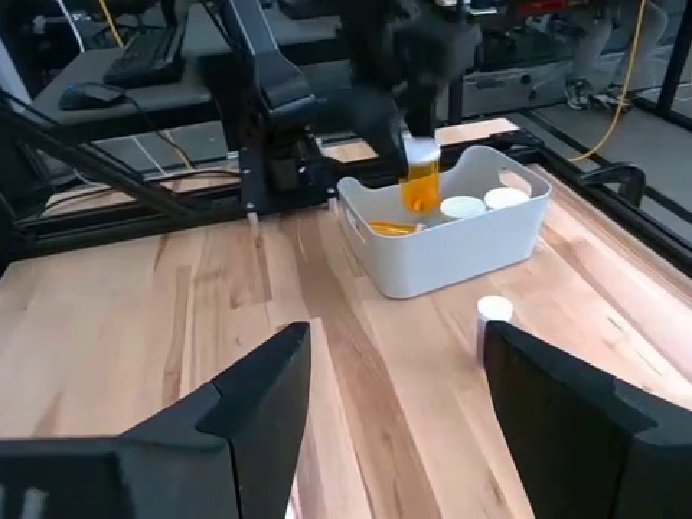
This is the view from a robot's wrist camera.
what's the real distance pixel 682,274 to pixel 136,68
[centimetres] 100.7 cm.
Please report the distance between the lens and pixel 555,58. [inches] 137.4 in.
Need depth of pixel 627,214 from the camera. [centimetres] 52.4 cm.
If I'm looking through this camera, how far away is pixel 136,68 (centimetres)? 96.5 cm.
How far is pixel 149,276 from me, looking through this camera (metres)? 0.536 m.
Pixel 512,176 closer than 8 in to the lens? No.
